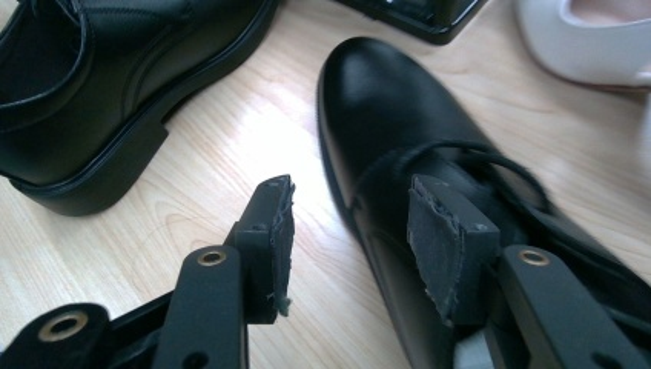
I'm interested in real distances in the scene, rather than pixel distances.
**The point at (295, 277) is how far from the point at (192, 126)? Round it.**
15 cm

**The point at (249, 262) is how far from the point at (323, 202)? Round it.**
15 cm

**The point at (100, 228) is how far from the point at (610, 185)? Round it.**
33 cm

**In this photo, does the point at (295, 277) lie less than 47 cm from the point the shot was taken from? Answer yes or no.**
yes

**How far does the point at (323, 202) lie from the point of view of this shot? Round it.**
Maybe 22 cm.

